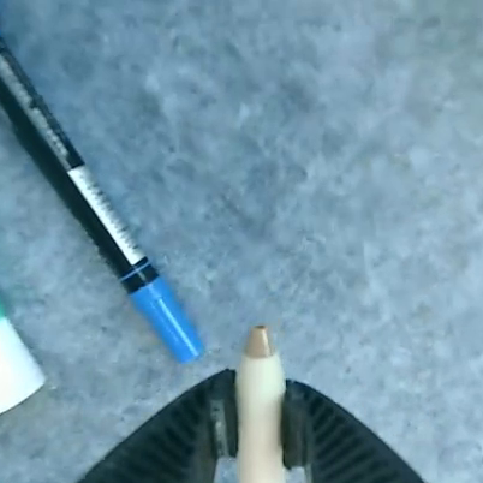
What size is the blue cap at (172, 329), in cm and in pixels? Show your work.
Real size ~ 2.5 cm
Opposite edges: (145, 285), (191, 359)
Size in pixels = sqrt((191 - 145)**2 + (359 - 285)**2) = 87 px
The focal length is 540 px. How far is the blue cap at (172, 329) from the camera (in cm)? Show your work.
Distance = focal length * real size / size in pixels = 540 * 2.5 / 87 = 15.5 cm
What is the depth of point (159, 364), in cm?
16.1
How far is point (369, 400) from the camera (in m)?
0.167
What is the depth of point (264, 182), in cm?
14.9
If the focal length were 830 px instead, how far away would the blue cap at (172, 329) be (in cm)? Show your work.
Distance = focal length * real size / size in pixels = 830 * 2.5 / 87 = 23.9 cm
